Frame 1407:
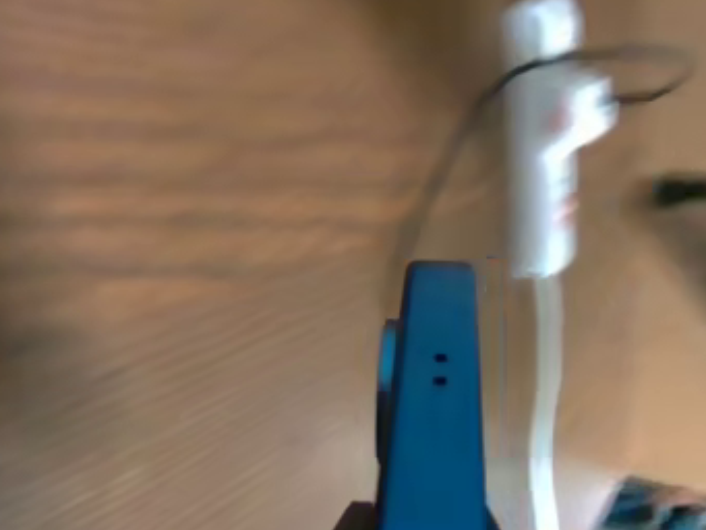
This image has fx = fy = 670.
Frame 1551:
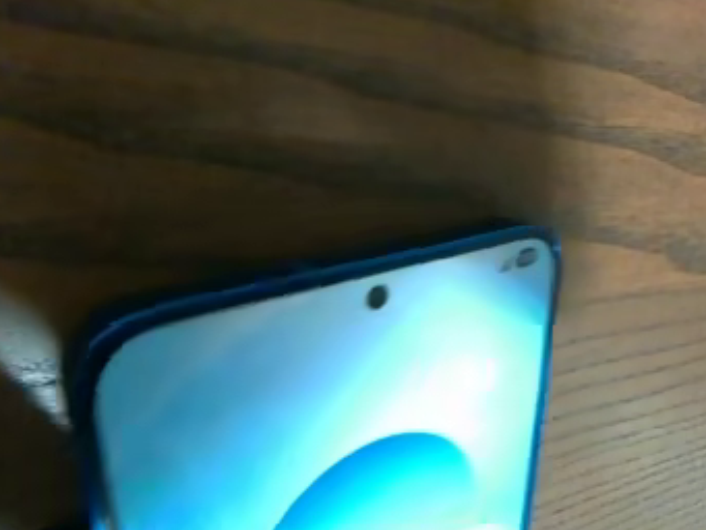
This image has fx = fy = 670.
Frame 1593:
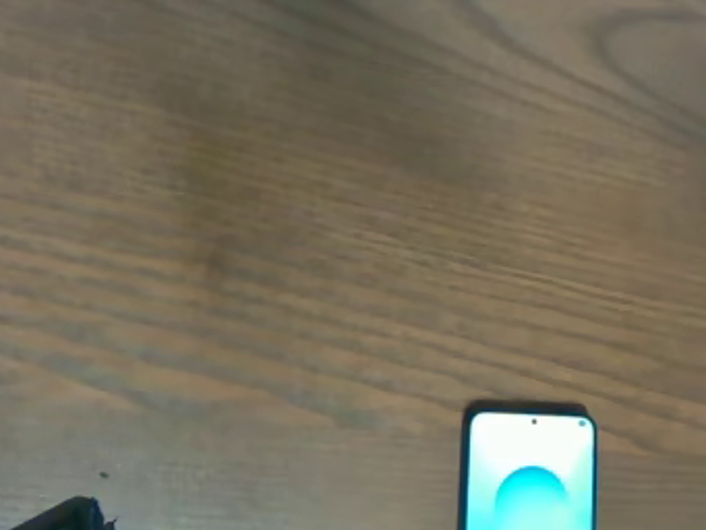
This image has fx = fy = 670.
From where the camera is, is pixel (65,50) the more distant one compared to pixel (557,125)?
No.
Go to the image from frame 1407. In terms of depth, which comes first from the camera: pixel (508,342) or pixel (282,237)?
pixel (282,237)
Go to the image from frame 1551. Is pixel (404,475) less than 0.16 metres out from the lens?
Yes.
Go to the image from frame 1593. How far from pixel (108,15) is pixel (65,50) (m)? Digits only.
0.027
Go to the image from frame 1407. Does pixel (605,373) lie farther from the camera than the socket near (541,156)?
Yes.
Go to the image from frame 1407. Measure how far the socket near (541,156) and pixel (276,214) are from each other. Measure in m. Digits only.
0.277
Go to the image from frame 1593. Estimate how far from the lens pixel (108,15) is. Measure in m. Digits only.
0.339
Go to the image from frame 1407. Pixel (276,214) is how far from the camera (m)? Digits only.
0.294
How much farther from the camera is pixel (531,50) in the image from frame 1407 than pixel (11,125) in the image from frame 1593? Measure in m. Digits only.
0.172
